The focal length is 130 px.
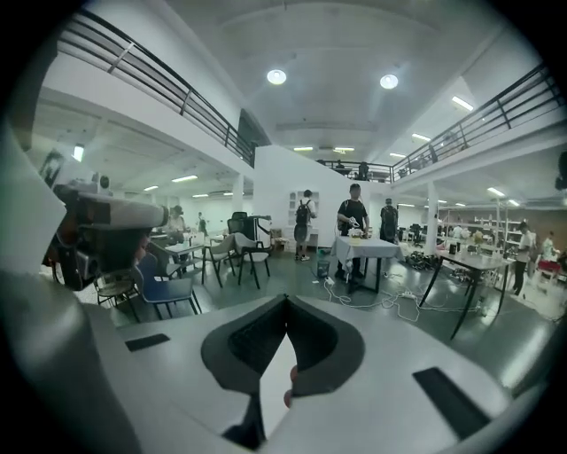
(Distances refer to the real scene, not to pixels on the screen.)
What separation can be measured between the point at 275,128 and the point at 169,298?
28.501 feet

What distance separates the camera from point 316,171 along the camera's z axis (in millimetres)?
4487

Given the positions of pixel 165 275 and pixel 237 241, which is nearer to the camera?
pixel 165 275

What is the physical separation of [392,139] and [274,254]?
8851 mm

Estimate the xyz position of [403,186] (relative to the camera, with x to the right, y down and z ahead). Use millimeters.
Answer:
(5054, -1831, 4574)

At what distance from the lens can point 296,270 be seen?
110.65 inches

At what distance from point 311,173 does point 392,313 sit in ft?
14.64

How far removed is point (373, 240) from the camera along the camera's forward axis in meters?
2.02

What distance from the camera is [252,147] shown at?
4.97m

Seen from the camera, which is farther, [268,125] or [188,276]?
[268,125]

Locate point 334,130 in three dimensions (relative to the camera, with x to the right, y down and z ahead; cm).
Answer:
(277.4, -568.7, 652.0)

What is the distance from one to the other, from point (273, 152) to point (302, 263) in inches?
162.51

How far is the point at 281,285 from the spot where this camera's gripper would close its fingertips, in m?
2.23

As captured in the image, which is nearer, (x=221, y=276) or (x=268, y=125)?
(x=221, y=276)

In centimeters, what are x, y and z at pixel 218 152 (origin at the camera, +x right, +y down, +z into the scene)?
(-170.1, -192.3, 287.9)

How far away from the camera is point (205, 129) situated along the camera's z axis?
103.39 inches

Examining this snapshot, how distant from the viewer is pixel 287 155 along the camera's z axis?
461.2 cm

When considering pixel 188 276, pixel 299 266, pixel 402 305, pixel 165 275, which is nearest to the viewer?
pixel 165 275

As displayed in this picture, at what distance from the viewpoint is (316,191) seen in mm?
4506

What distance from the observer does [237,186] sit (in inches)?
161.57

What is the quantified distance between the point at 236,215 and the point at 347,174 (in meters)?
6.00

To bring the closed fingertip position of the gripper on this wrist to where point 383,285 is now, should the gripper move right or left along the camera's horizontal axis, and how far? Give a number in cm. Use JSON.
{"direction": "right", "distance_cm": 175.7}

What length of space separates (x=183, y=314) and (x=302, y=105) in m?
8.00

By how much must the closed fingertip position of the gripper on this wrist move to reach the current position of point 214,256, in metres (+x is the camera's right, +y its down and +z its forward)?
(-1.142, 0.392, 1.877)

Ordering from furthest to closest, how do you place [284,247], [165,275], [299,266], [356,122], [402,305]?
[356,122]
[284,247]
[299,266]
[402,305]
[165,275]

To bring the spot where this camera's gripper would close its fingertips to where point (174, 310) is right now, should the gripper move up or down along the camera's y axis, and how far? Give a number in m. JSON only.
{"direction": "down", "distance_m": 0.963}

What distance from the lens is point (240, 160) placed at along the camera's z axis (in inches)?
153.20
